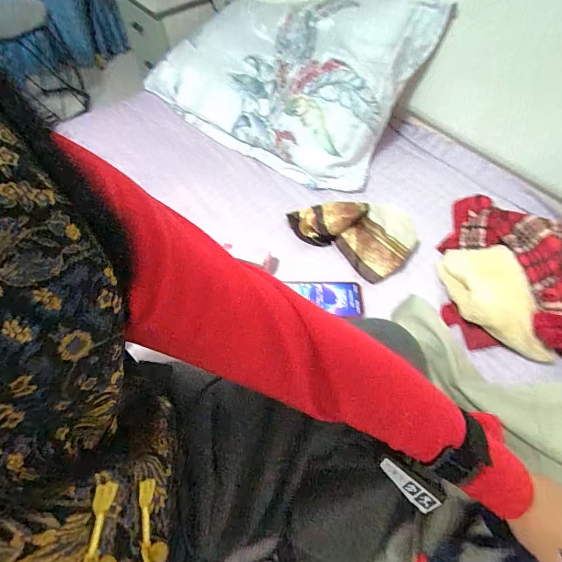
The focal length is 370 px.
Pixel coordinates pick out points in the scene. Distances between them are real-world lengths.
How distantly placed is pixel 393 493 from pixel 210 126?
87.3 centimetres

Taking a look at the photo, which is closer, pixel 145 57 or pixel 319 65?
pixel 319 65

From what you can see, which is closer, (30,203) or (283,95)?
(30,203)

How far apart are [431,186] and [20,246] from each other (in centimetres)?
82.1

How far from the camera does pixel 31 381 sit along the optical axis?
15.9 centimetres

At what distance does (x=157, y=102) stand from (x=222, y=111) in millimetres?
206

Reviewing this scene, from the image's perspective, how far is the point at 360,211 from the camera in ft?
2.234

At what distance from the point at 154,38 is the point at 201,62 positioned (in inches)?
11.12

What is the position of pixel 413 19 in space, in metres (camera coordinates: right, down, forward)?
(0.282, -0.556, 0.772)

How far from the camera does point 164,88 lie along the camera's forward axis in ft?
3.271

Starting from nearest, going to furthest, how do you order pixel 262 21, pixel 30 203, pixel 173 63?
pixel 30 203 → pixel 262 21 → pixel 173 63

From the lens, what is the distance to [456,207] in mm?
762

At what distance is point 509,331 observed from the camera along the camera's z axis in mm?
566

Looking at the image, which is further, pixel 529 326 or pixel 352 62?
pixel 352 62

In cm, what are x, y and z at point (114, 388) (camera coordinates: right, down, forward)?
(-9.8, 6.3, 21.6)

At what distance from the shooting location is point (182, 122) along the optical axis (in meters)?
0.972

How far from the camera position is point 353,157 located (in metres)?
0.833

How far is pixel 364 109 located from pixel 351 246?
1.029 feet

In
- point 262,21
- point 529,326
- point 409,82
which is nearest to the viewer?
point 529,326

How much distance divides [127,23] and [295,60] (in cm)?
68.4

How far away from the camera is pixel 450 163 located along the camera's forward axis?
2.790 ft

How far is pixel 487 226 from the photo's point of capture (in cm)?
69.0

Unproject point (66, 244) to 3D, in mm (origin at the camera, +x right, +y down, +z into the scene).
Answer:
(-92, -16, 156)
